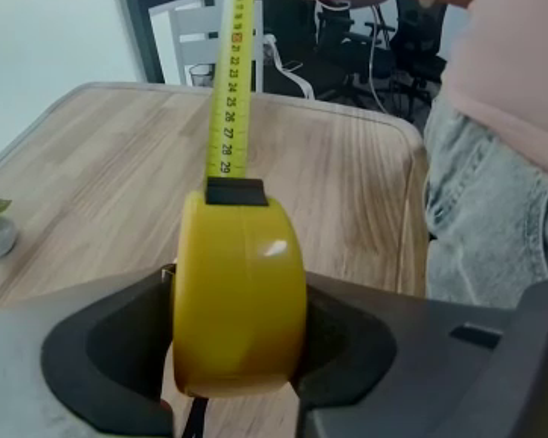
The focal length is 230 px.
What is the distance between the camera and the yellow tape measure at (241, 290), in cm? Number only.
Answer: 7.3
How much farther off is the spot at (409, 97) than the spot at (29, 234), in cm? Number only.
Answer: 158.5
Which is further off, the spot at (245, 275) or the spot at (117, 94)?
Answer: spot at (117, 94)
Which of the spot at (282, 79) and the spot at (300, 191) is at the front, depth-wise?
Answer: spot at (300, 191)
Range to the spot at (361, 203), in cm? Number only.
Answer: 26.5
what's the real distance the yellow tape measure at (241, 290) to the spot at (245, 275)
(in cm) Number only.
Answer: 0.5
